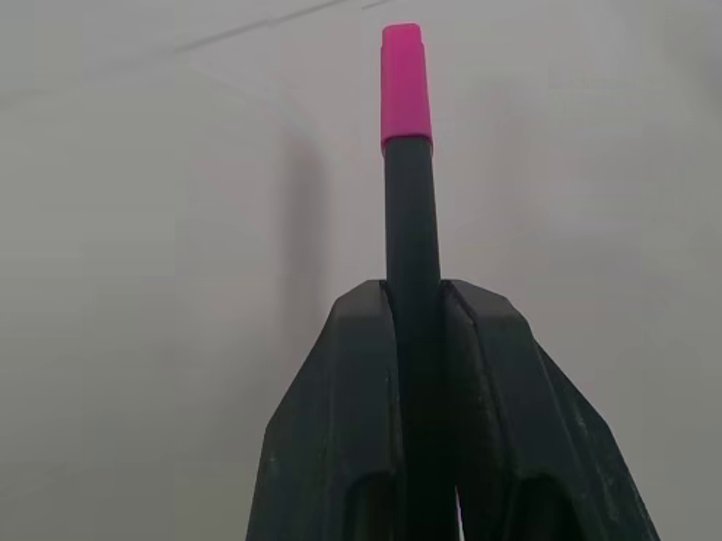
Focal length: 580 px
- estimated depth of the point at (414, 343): 0.085m
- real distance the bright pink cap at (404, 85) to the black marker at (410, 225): 0.032m
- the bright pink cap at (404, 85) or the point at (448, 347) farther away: the bright pink cap at (404, 85)
